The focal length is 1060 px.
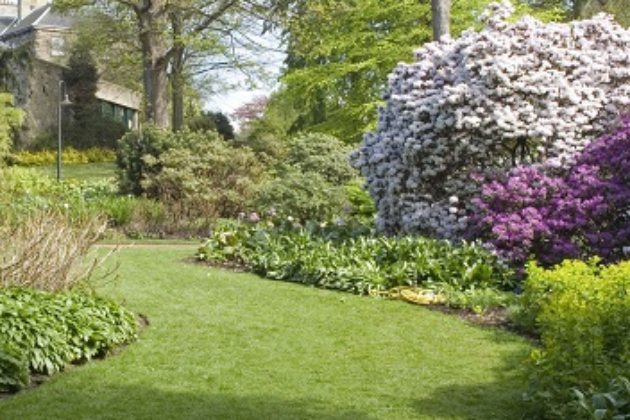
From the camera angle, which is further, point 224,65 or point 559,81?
point 224,65

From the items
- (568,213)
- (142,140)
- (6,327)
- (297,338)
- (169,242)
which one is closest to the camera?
(6,327)

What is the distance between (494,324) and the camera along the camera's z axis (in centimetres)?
986

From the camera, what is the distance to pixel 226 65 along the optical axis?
32575mm

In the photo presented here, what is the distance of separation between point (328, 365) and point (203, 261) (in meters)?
5.84

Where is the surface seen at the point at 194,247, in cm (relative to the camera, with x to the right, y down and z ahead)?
(-176, 55, 1545)

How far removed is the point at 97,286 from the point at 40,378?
2944mm

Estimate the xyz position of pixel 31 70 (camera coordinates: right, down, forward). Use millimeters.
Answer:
(-11023, -5401, 40098)

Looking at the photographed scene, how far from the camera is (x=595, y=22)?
12578 millimetres

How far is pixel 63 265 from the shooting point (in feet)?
28.7

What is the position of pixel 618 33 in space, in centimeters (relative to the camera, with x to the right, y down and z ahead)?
(344, -204, 1259)

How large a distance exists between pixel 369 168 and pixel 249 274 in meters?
2.09

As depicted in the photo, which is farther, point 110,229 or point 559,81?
point 110,229

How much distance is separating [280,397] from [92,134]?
3337cm

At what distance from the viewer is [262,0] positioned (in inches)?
996

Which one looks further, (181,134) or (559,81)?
(181,134)

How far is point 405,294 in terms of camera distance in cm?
1093

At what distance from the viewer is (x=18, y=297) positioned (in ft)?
25.8

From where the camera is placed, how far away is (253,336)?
8.97m

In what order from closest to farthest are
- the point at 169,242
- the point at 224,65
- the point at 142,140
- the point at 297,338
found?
the point at 297,338 < the point at 169,242 < the point at 142,140 < the point at 224,65

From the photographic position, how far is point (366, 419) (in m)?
6.60

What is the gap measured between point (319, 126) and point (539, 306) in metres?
22.2

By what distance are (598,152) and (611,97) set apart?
3.33 ft
